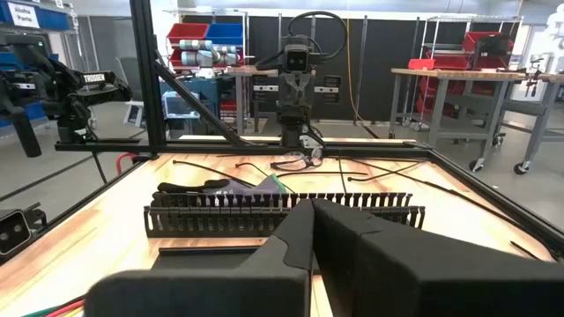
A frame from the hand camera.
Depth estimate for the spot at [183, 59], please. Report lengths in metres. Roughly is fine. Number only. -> 2.5
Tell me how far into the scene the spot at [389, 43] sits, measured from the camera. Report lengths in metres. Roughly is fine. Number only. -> 4.5
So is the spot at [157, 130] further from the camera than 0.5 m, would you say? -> Yes.
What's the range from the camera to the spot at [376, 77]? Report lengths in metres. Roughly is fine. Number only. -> 4.6
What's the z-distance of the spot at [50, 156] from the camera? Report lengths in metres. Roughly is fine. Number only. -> 3.1
